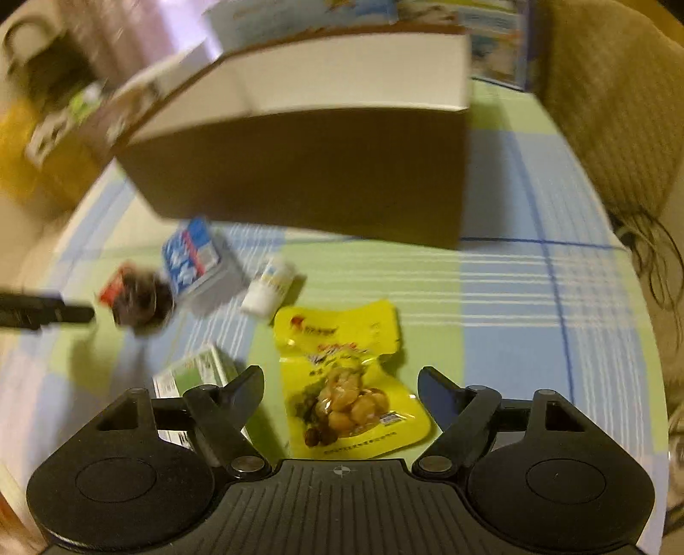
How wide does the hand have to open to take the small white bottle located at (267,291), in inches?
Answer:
1.0 inches
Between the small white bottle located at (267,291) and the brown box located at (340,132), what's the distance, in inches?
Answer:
4.7 inches
